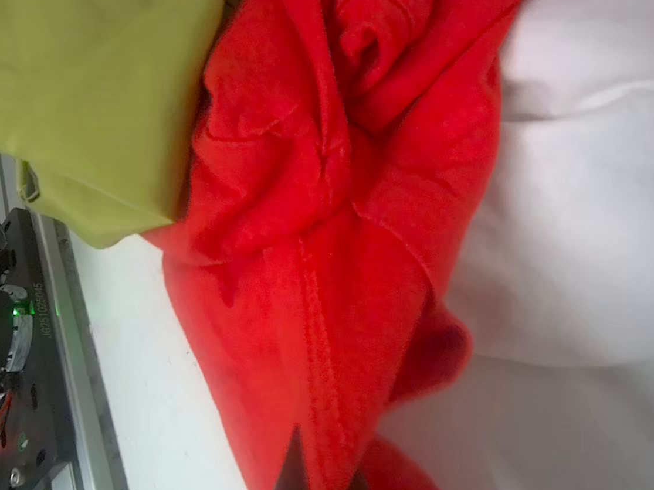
| closer: the surface at (353, 258) or the surface at (120, 374) | The surface at (353, 258) |
| the surface at (223, 465) camera distance | 7 inches |
| 3D dist the surface at (223, 465) to the surface at (460, 52) | 7 inches |
| the surface at (392, 302) depth from viewpoint | 4 inches |
| measured depth of the surface at (145, 215) | 5 inches |
| depth at the surface at (168, 315) | 8 inches |
| distance camera to the surface at (460, 52) | 5 inches |
